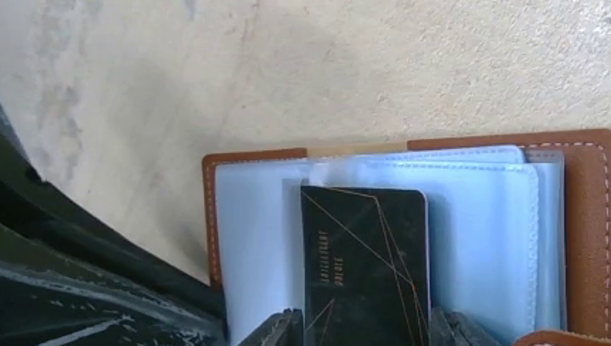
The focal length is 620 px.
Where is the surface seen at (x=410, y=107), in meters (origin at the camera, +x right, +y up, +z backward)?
(0.029, 0.018, -0.168)

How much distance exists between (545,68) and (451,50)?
28 millimetres

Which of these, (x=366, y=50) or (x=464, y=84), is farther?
(x=366, y=50)

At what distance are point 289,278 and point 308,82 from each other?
0.06m

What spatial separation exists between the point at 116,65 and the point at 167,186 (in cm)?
8.3

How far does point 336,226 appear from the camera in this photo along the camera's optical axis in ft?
0.56

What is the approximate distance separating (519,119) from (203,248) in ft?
0.52

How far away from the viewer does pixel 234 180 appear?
217mm

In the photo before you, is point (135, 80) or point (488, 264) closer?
point (488, 264)

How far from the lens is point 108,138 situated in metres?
0.34

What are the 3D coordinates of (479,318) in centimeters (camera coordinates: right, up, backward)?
(4.0, -3.3, -13.6)

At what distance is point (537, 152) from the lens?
0.13 m

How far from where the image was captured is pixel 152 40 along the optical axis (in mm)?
295

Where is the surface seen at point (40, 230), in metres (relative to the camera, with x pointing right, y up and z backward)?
(-0.084, -0.019, -0.207)

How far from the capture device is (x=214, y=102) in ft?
0.83

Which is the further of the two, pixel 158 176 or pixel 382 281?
pixel 158 176

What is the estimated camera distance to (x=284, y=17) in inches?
8.41

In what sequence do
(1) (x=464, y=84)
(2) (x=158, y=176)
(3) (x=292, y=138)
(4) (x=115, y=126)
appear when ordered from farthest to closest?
(4) (x=115, y=126) → (2) (x=158, y=176) → (3) (x=292, y=138) → (1) (x=464, y=84)

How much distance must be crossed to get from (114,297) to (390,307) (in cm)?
9.2

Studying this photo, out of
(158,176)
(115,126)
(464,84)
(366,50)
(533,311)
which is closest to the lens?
(533,311)

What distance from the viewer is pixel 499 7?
14.5 cm

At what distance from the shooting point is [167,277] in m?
0.22

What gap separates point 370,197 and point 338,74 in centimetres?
5.0
